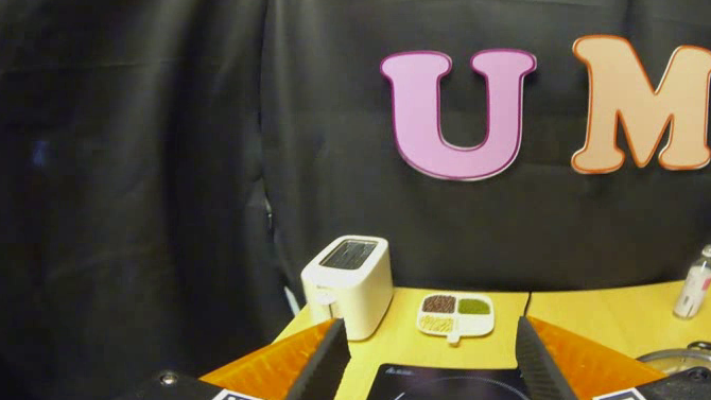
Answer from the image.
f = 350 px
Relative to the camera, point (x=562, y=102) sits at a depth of 51 cm.
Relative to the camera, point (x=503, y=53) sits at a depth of 52 cm.
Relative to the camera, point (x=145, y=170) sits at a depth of 54 cm.
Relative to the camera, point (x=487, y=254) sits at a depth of 68 cm.
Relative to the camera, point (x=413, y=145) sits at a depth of 66 cm.
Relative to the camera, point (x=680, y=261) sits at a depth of 50 cm.
